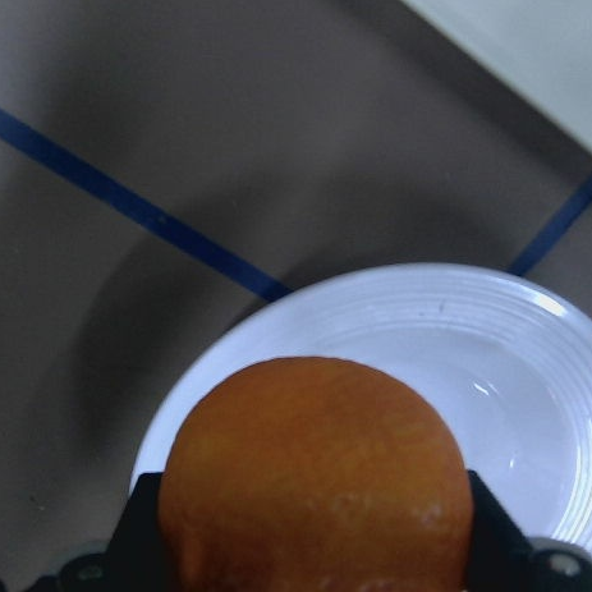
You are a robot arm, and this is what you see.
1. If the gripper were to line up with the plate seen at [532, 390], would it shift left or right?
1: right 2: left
1
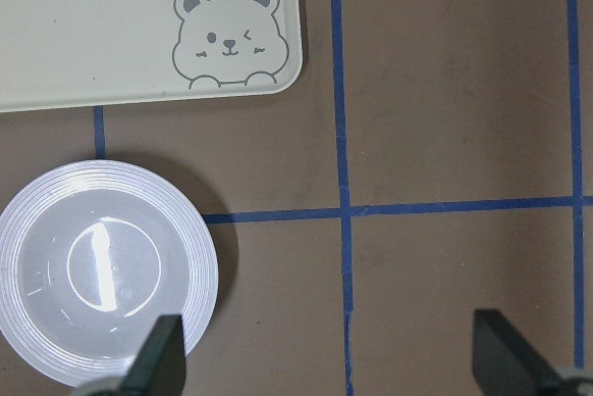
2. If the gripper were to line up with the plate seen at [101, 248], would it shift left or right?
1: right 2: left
2
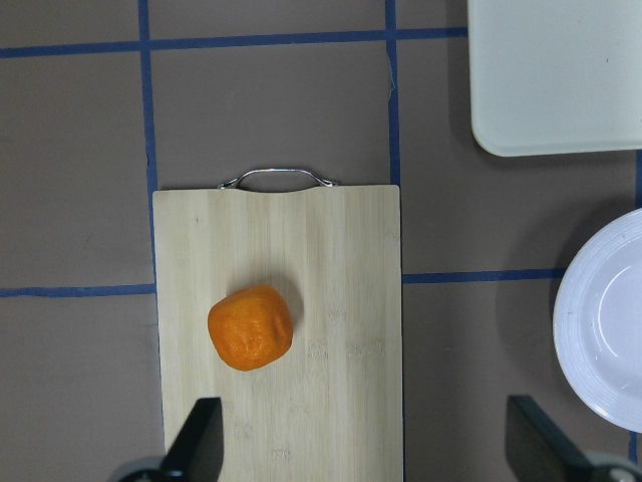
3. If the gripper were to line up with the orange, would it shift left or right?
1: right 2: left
2
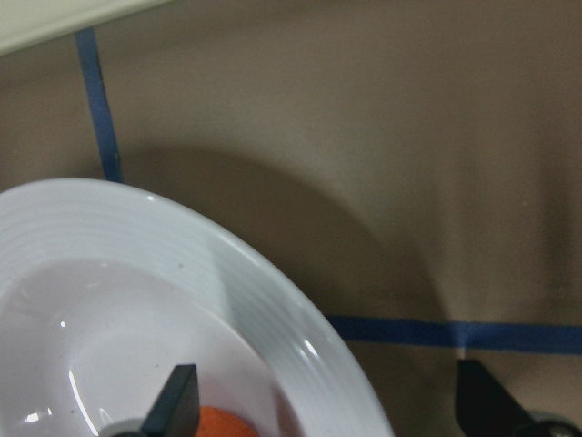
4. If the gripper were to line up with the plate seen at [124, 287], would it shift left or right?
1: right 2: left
2
